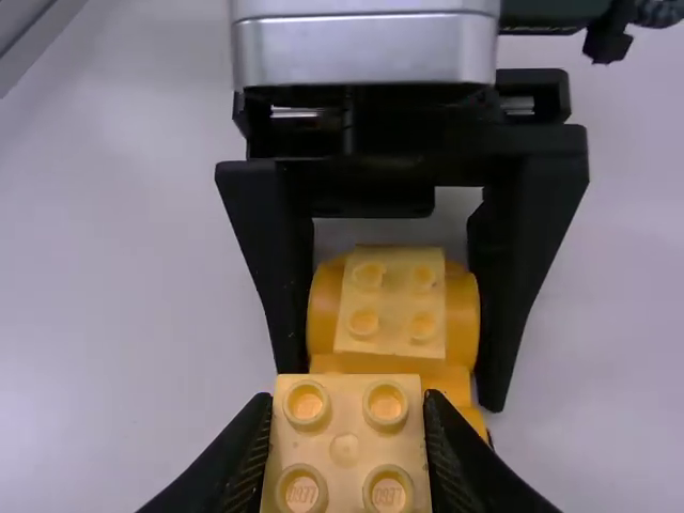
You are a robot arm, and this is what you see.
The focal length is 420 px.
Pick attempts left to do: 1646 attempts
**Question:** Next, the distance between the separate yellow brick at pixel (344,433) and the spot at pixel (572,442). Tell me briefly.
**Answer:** Just about 9.3 cm.

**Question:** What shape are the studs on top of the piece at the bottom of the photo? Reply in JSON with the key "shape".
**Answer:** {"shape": "round"}

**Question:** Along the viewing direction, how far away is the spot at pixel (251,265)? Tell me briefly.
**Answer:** 12.5 cm or so.

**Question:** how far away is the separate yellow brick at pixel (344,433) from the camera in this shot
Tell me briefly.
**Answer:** Depth: 8.4 cm.

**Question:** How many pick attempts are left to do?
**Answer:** There are 1646 attempts left to do.

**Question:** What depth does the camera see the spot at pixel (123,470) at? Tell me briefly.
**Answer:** Depth: 14.1 cm.

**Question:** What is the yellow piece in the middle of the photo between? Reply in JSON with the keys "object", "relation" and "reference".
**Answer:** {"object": "yellow piece", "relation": "between", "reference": "two black gripper jaws"}

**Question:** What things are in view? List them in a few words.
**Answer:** Yellow studded bricks, black grippers, pale surface

